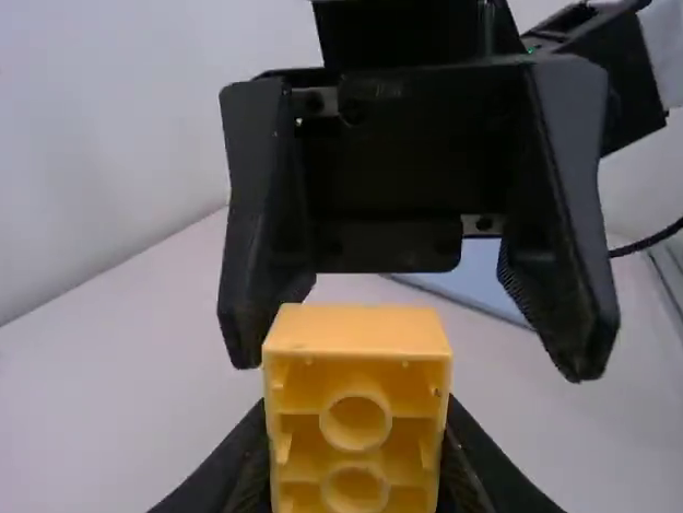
Let me know the depth of the block at <355, 405>.

about 7.6 cm

Please tell me whether the spot at pixel <416, 254> or the spot at pixel <184, 372> is farther from the camera.

the spot at pixel <184, 372>

The spot at pixel <560, 293> and the spot at pixel <659, 39>: which is further from the camera?

the spot at pixel <659, 39>

In this image, which is closer: the spot at pixel <311, 470> or the spot at pixel <168, 473>?

the spot at pixel <311, 470>

How far is it from the spot at pixel <168, 473> over to the spot at pixel <184, 372>?

about 9.7 cm

What's the depth to the spot at pixel <297, 489>?

about 7.9 cm

